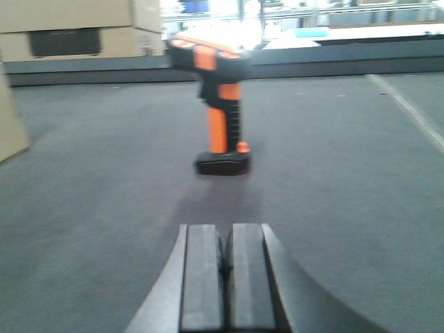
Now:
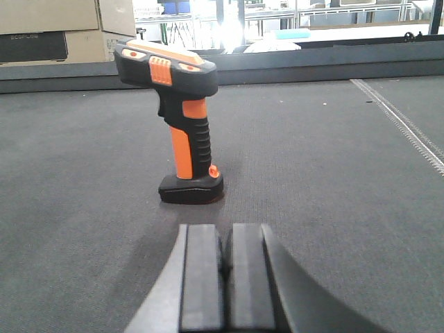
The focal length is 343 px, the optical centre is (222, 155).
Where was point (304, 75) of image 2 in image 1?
[320, 69]
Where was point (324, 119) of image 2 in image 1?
[340, 112]
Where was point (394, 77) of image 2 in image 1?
[409, 72]
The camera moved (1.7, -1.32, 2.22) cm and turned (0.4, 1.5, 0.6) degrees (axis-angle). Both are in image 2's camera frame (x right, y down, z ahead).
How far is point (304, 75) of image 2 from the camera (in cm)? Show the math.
Match in image 1: (320, 69)
Lens distortion: small
With the camera's turn undone = (320, 69) rotated by (-0.4, -1.5, -0.6) degrees = (309, 71)
Parallax in x = 309 - 304 = 5 px, too small to triangulate
Estimated depth ≈ 91.0 cm
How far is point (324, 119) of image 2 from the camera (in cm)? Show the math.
Match in image 1: (340, 112)
Lens distortion: small
With the camera's turn undone = (340, 112) rotated by (-0.4, -1.5, -0.6) degrees = (330, 114)
Parallax in x = 330 - 324 = 6 px, too small to triangulate
Estimated depth ≈ 64.4 cm
